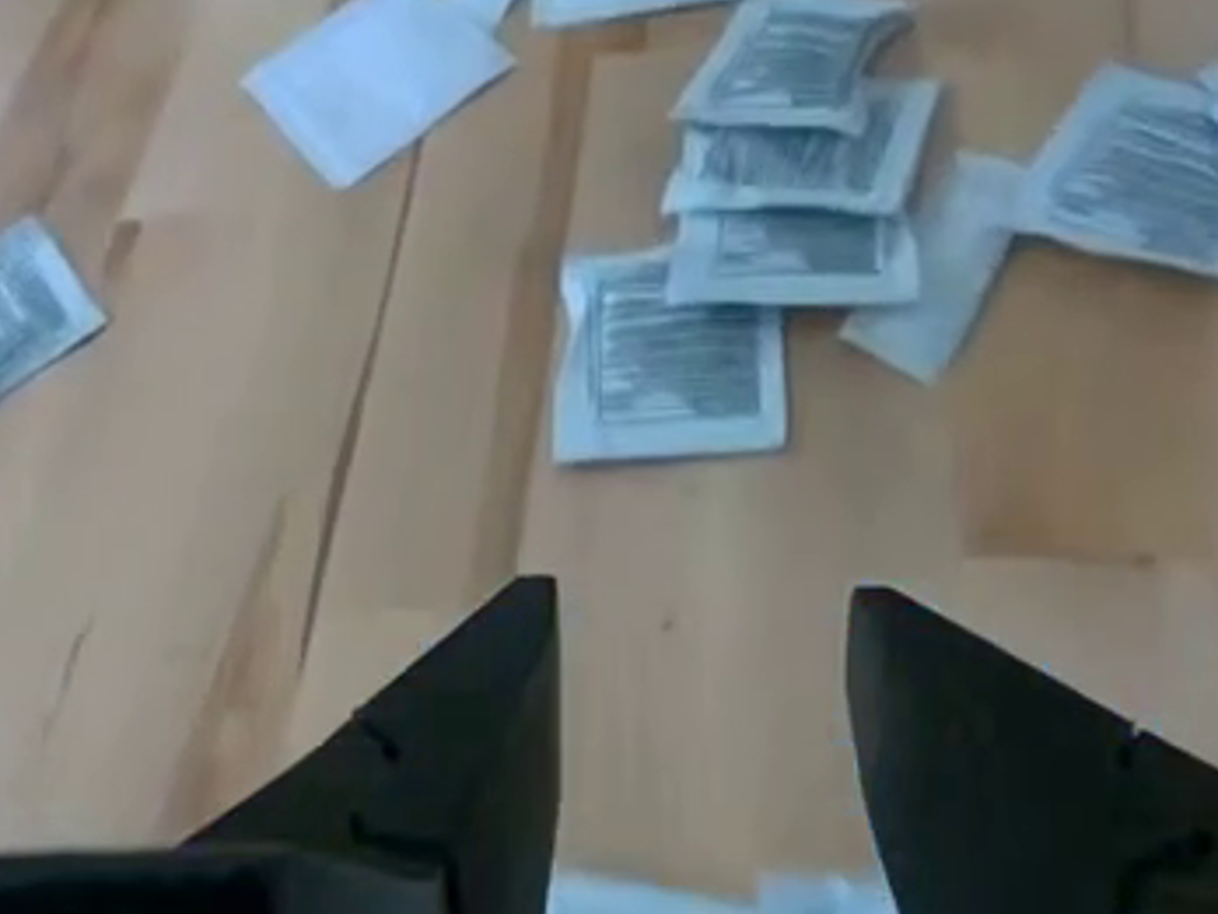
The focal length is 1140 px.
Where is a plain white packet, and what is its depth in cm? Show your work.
Location: (379, 71)
Opposite edges: (289, 139), (456, 11)
Size in the image = √((456 − 289)² + (139 − 11)²) = 210 px
Actual size ≈ 5.9 cm
Depth = focal length × actual size / size in the image = 1140 × 5.9 / 210 = 32.0 cm
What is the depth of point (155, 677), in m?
0.237
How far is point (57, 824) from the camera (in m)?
0.226
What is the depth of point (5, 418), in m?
0.283
